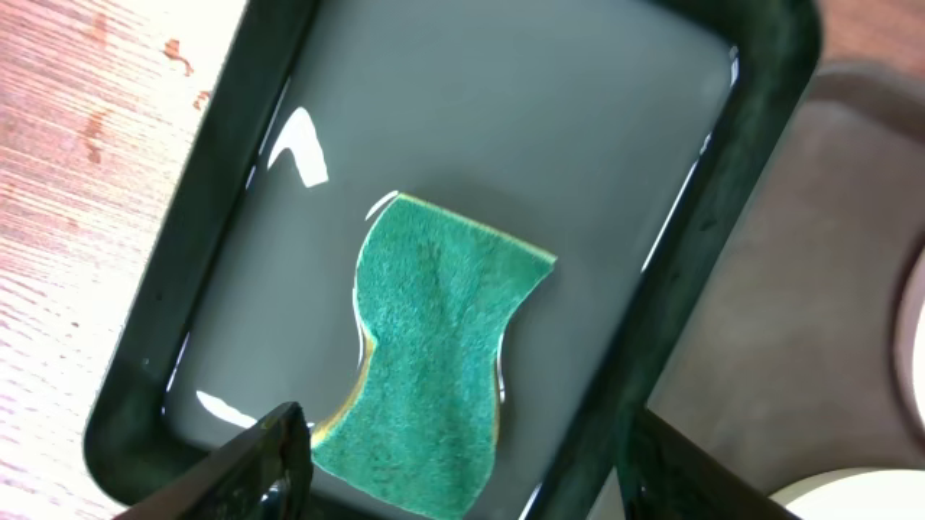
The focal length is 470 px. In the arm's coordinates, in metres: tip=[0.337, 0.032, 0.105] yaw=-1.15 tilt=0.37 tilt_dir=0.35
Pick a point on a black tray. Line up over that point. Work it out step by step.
Black tray: pixel (630, 447)
Where the gripper would land: (454, 331)
Gap right in the picture ≈ 0.032 m
Gap up in the picture ≈ 0.000 m
Picture right, in the arm's axes = (cos(yaw), sin(yaw)) = (cos(-1.15), sin(-1.15)) = (0.408, -0.913)
Picture up, in the arm's axes = (-sin(yaw), cos(yaw)) = (0.913, 0.408)
Move = gap right · picture right + gap up · picture up = 0.032 · (0.408, -0.913) + 0.000 · (0.913, 0.408) = (0.013, -0.029) m
New position = tip + move = (0.337, 0.032) + (0.013, -0.029) = (0.350, 0.003) m
Distance to move = √(0.013² + (-0.029)²) = 0.032 m
Already lined up (within 0.02 m)? 0.032 ≥ 0.02, so no
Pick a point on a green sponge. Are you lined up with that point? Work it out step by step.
Green sponge: pixel (448, 273)
Where the gripper would land: (454, 331)
Gap right in the picture ≈ -0.002 m
Gap up in the picture ≈ 0.022 m
Picture right, in the arm's axes = (cos(yaw), sin(yaw)) = (cos(-1.15), sin(-1.15)) = (0.408, -0.913)
Picture up, in the arm's axes = (-sin(yaw), cos(yaw)) = (0.913, 0.408)
Move = gap right · picture right + gap up · picture up = -0.002 · (0.408, -0.913) + 0.022 · (0.913, 0.408) = (0.019, 0.011) m
New position = tip + move = (0.337, 0.032) + (0.019, 0.011) = (0.356, 0.043) m
Distance to move = √(0.019² + 0.011²) = 0.022 m
Lined up (within 0.02 m)? 0.022 ≥ 0.02, so no
